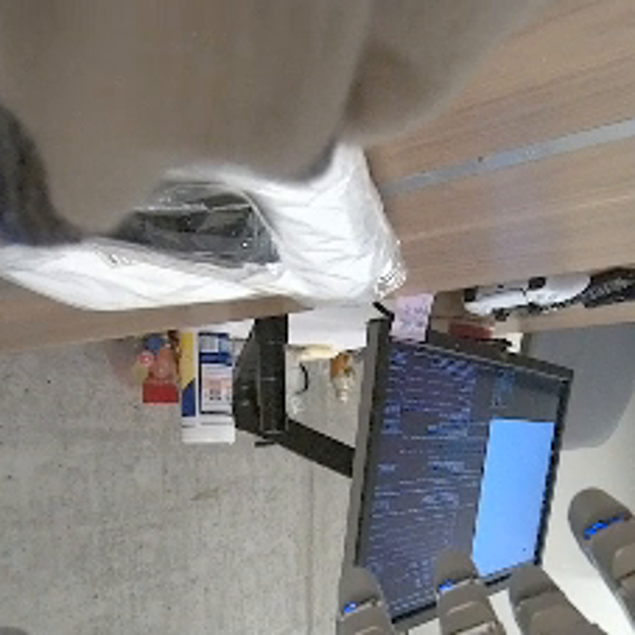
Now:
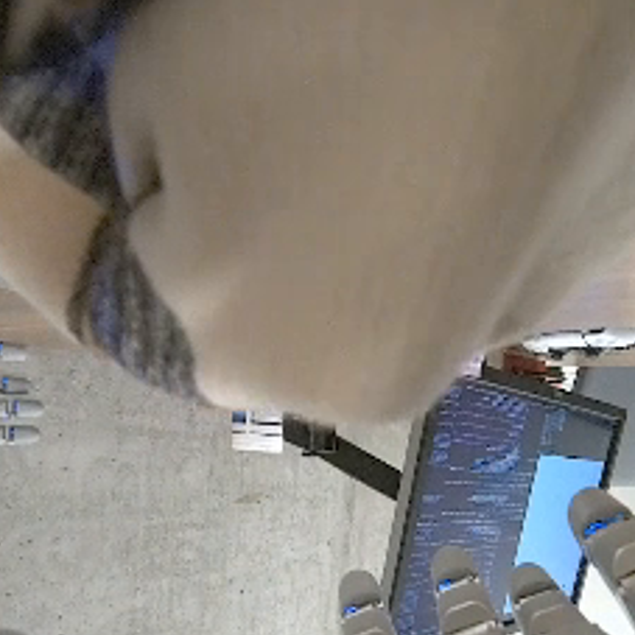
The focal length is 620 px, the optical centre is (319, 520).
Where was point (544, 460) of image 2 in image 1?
[496, 423]
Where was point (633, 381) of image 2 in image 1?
[577, 341]
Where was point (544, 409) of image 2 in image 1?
[492, 372]
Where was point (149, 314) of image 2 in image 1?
out of view
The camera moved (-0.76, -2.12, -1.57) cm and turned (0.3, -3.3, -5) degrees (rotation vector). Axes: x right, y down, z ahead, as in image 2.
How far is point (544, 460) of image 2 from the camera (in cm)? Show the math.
Same point in image 1: (496, 423)
Lens distortion: small, but non-square pixels can throw off triangulation
Depth ~ 94.5 cm
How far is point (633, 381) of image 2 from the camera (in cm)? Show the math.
Same point in image 1: (577, 341)
Lens distortion: small, but non-square pixels can throw off triangulation
Depth ~ 152.9 cm
